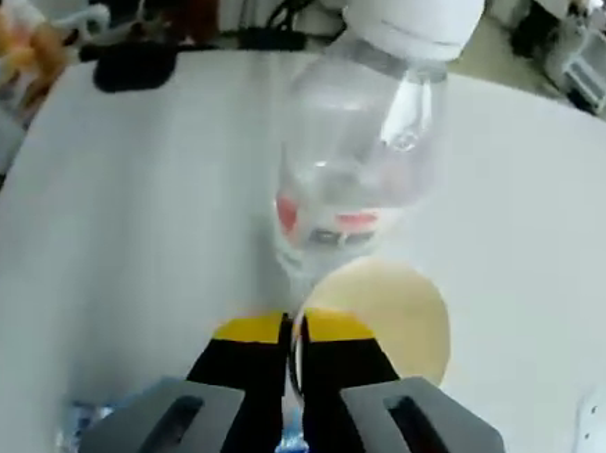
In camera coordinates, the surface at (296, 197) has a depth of 3.9 in.
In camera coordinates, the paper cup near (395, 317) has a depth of 4.2 in.
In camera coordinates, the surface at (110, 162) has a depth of 7.9 in.
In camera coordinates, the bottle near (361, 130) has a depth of 2.9 in.
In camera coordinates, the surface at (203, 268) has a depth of 7.2 in.
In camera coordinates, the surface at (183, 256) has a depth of 7.2 in.
